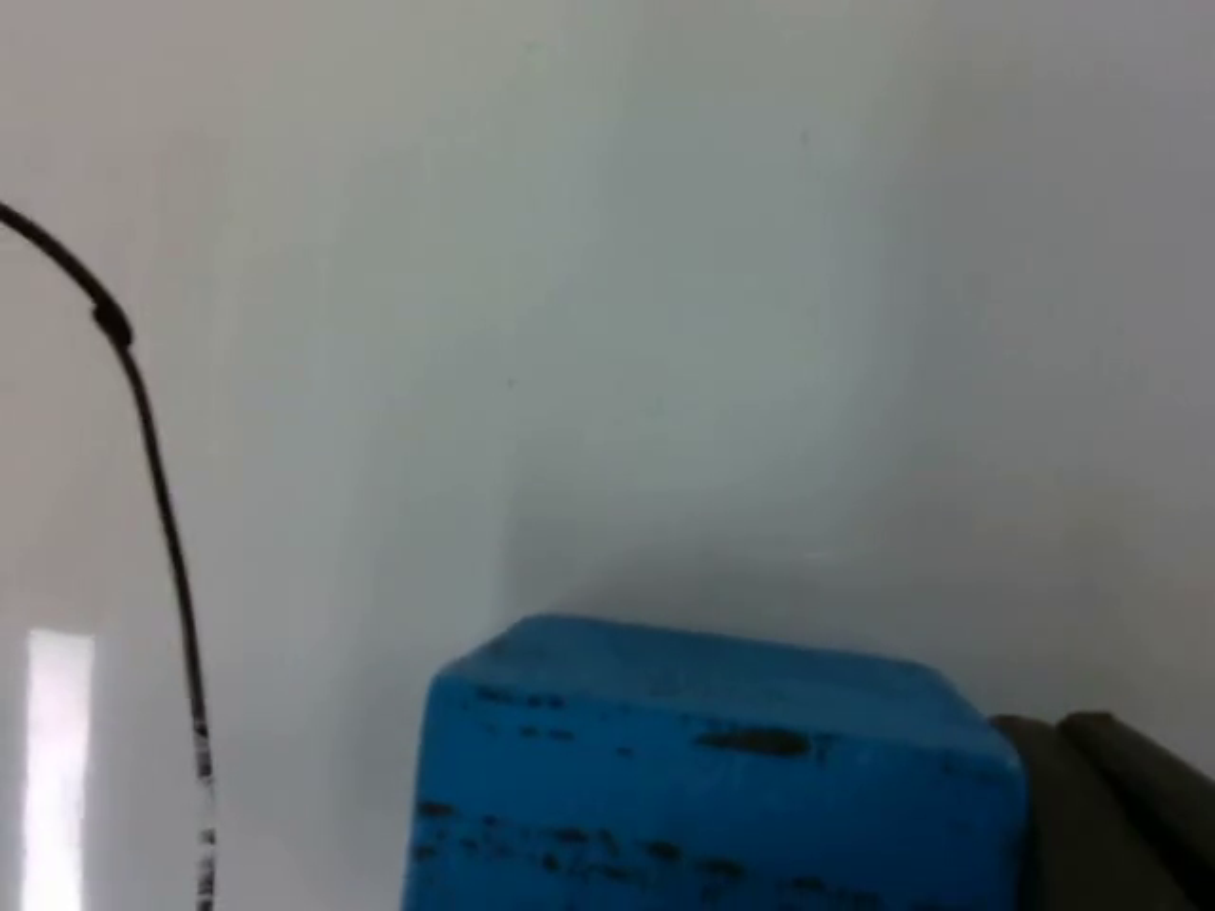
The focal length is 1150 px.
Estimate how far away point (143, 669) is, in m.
0.169
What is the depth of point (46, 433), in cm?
17.2
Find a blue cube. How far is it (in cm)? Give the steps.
Pixel: (712, 779)
Edges: (418, 763), (1020, 763)
Apparent span = 1020 - 418 = 602 px
Physical span ~ 5.4 cm
Distance from the camera = focal length * physical span / apparent span = 1150 * 5.4 / 602 = 10.3 cm
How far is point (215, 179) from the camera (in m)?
0.171
